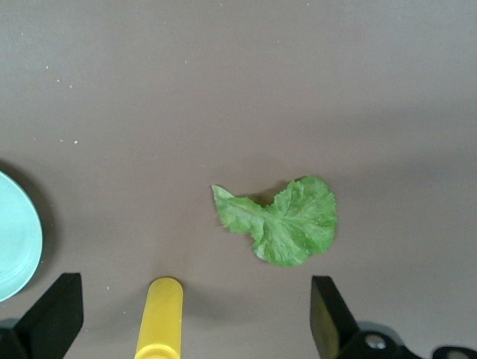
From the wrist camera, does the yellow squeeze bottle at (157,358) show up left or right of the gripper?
Left
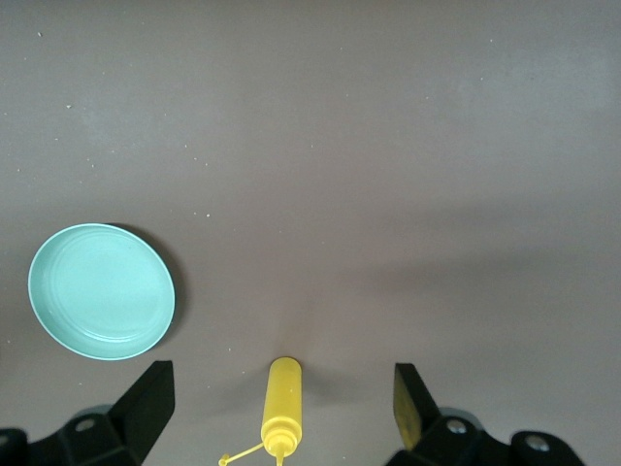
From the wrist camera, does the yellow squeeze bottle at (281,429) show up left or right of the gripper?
Left
